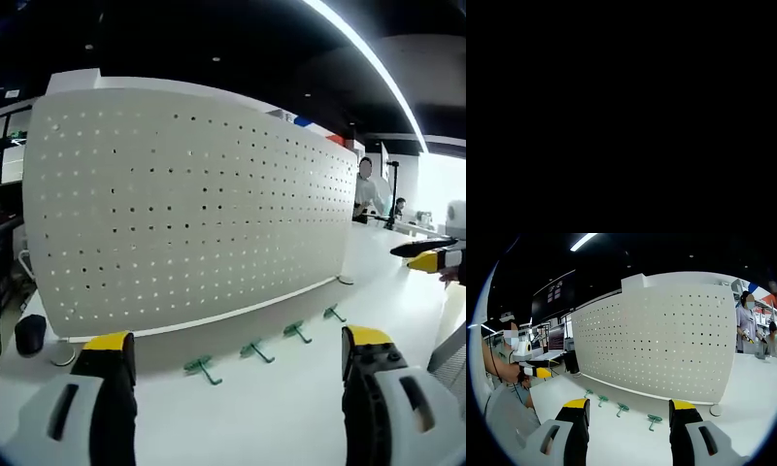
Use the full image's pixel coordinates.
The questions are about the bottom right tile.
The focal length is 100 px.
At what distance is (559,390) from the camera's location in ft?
1.299

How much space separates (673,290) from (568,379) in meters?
0.643

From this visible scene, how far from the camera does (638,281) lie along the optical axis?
2.386 meters

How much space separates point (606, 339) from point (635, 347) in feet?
0.428

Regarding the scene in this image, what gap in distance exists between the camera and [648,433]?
19.8 cm

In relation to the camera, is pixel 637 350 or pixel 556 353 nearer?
pixel 637 350

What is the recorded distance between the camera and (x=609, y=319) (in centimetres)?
36.3

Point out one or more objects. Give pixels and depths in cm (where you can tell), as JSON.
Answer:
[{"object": "white pegboard mounting plate", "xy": [660, 339], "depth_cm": 28.5}, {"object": "white table", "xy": [626, 441]}, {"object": "hook", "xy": [653, 420], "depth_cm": 23.6}]

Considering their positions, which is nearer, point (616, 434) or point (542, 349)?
point (616, 434)

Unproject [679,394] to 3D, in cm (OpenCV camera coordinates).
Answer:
(17.4, 14.0, 29.1)

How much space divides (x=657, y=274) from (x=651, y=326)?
118.09 inches

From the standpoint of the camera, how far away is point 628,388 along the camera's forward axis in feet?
1.309

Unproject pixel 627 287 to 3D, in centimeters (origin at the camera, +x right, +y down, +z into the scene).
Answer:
(0.6, -190.9, 260.8)

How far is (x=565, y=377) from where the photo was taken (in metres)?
0.546

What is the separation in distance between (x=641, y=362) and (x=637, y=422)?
0.628 ft

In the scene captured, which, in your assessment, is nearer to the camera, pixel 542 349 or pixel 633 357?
pixel 633 357

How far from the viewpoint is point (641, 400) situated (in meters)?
0.336

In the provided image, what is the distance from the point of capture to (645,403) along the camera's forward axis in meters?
0.321
